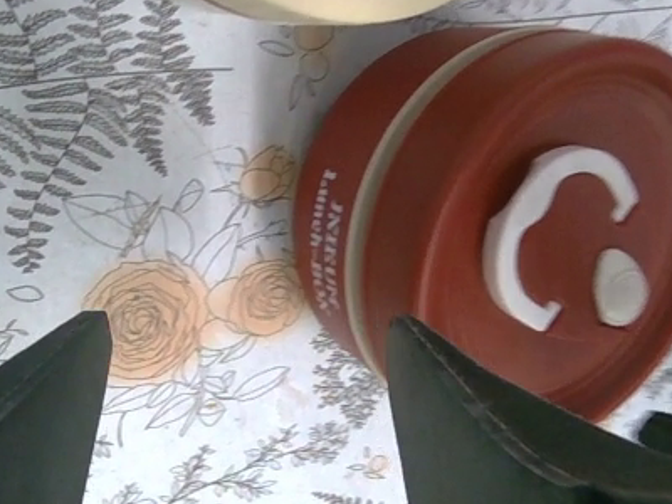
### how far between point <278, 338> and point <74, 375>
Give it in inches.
4.8 in

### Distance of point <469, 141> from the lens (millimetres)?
Close to 169 mm.

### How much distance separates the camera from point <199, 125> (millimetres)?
That's 199 mm.

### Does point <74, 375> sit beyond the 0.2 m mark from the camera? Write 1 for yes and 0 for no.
0

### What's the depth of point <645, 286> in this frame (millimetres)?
Roughly 209 mm.

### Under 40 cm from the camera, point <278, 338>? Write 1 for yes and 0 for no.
1

